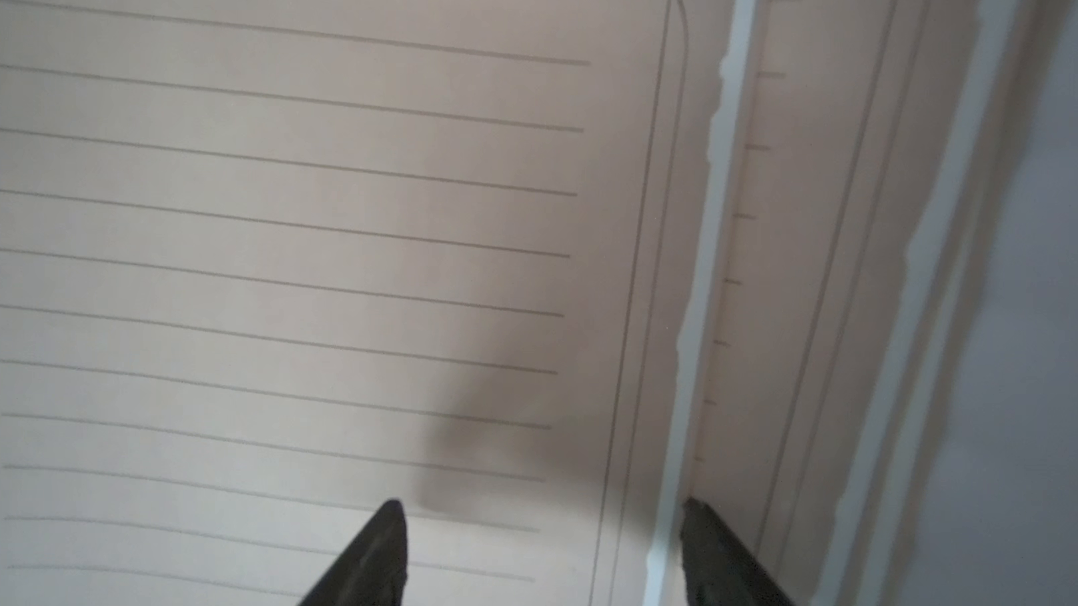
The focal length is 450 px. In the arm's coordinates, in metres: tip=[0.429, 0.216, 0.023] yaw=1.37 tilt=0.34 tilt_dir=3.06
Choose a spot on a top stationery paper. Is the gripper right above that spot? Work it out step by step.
Top stationery paper: pixel (276, 193)
Spot straight below the gripper: (545, 510)
Gap right in the image ≈ -0.055 m
Gap up in the image ≈ 0.064 m
Image right, in the arm's axes = (cos(yaw), sin(yaw)) = (cos(1.37), sin(1.37)) = (0.199, 0.980)
Image up, in the arm's axes = (-sin(yaw), cos(yaw)) = (-0.980, 0.199)
Move = gap right · image right + gap up · image up = -0.055 · (0.199, 0.980) + 0.064 · (-0.980, 0.199) = (-0.074, -0.041) m
Goal = tip + move = (0.429, 0.216) + (-0.074, -0.041) = (0.355, 0.175) m
Distance to move = √((-0.074)² + (-0.041)²) = 0.085 m
Lined up (within 0.02 m)? 0.085 ≥ 0.02, so no
